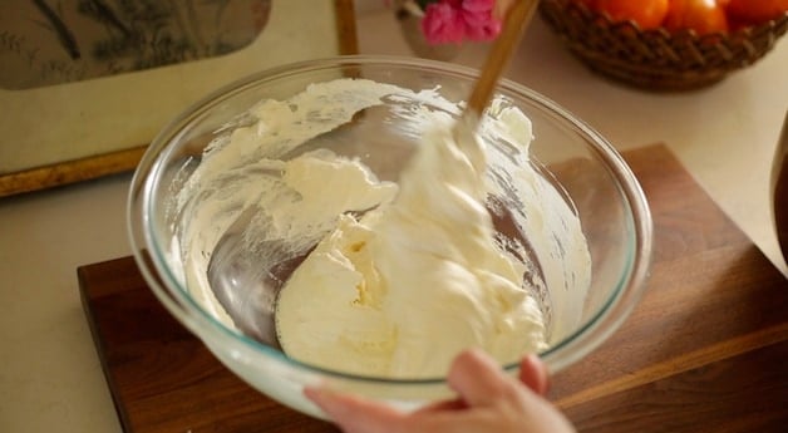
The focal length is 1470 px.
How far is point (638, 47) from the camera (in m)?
0.92
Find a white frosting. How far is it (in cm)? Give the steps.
Pixel: (390, 241)
Endpoints: (187, 185), (586, 283)
Size in pixels = √((586 − 187)² + (283 − 185)²) = 411 px
Physical size ≈ 21.2 cm
Distance = focal length × physical size ÷ size in pixels = 1470 × 21.2 ÷ 411 = 75.8 cm
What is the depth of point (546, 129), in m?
0.78
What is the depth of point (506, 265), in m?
0.77
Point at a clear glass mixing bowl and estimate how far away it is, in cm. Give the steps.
Pixel: (550, 151)
Endpoints: (128, 215), (648, 215)
Size in pixels = 648 − 128 = 520 px
Physical size ≈ 26.0 cm
Distance = focal length × physical size ÷ size in pixels = 1470 × 26.0 ÷ 520 = 73.5 cm
